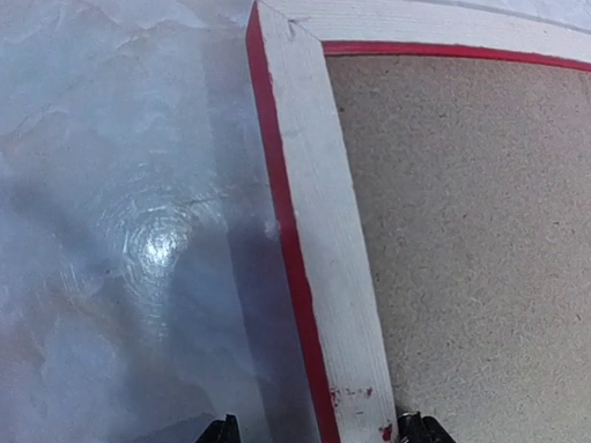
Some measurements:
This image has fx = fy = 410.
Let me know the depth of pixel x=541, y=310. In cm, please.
11.4 centimetres
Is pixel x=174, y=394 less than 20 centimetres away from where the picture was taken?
yes
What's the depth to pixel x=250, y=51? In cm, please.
10.9 centimetres
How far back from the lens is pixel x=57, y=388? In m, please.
0.090 metres
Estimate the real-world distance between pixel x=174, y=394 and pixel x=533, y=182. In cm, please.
12.8 centimetres
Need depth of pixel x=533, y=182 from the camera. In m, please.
0.120 metres
